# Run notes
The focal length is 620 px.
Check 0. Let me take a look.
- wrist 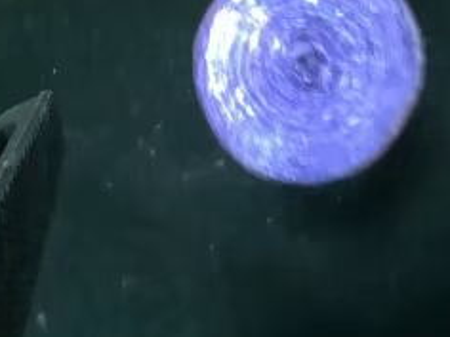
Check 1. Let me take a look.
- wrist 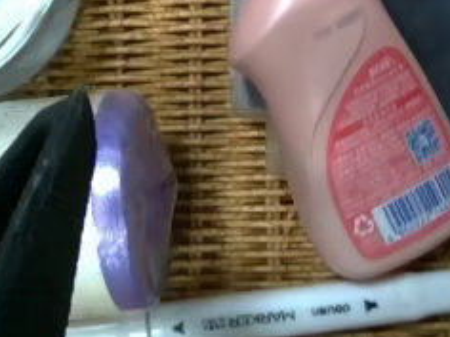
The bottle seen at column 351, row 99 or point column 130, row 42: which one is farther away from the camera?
point column 130, row 42

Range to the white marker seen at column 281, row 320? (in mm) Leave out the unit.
196

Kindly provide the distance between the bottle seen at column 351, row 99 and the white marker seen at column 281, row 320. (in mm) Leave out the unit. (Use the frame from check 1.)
73

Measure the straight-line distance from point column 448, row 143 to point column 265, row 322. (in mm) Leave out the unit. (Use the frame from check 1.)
79

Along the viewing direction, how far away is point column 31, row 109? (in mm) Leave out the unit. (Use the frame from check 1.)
169

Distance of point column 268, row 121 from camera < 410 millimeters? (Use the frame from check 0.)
yep

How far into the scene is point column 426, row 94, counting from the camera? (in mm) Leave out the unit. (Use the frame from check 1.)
179

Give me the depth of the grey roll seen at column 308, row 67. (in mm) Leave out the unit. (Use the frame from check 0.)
163

